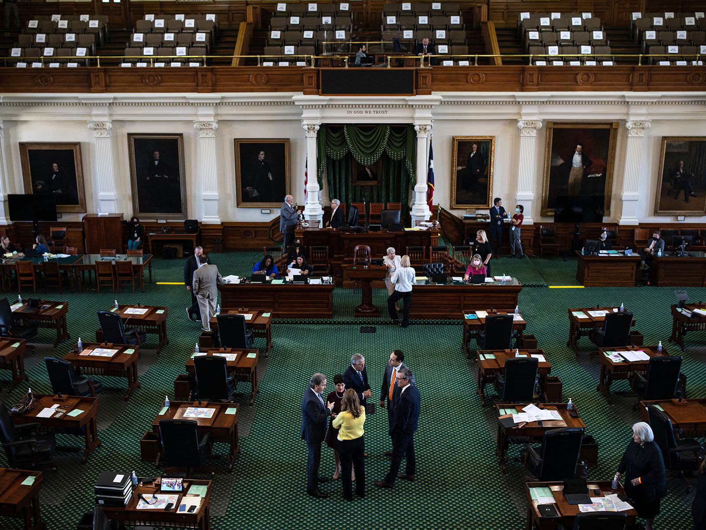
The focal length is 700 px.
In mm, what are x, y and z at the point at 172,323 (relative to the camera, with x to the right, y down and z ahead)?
(-3483, 1130, 13554)

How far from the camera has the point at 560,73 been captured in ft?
55.6

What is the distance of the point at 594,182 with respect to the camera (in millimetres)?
17942

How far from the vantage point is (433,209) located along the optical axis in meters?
17.5

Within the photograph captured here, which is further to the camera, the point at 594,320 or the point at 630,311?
the point at 630,311

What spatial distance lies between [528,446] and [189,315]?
25.6 feet

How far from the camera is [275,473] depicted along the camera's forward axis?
8.64m

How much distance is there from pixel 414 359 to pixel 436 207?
21.5ft

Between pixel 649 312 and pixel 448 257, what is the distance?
4318 mm

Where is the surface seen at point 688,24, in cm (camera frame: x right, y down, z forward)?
(955, -684, 1970)

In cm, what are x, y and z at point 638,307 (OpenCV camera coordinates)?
(589, 88, 1431)

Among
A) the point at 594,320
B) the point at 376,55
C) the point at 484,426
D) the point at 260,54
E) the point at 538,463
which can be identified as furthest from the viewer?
the point at 260,54

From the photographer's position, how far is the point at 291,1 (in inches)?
837

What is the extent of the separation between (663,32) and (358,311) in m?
12.2

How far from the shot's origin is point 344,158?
697 inches

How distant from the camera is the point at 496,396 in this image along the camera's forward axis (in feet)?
34.6

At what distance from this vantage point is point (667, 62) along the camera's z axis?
18.3 metres

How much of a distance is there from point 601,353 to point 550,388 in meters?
1.34

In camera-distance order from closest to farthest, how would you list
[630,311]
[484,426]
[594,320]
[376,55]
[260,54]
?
[484,426], [594,320], [630,311], [376,55], [260,54]

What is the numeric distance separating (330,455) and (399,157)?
385 inches

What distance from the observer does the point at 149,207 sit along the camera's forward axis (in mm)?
18469

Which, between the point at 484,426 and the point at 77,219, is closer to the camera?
the point at 484,426
